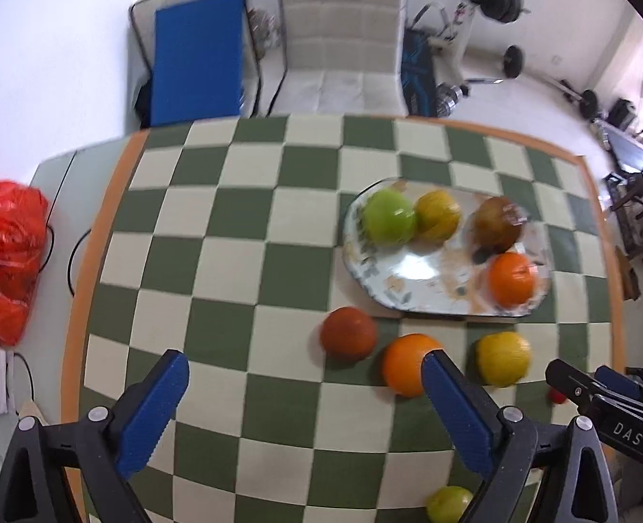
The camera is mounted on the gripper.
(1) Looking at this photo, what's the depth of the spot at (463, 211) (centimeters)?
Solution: Roughly 33.3 centimeters.
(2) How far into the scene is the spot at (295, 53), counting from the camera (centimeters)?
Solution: I'd say 81.1 centimeters.
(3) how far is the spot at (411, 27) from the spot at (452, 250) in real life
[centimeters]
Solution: Somewhere around 186.3 centimeters.
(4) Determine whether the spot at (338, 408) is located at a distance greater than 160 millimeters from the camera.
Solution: yes
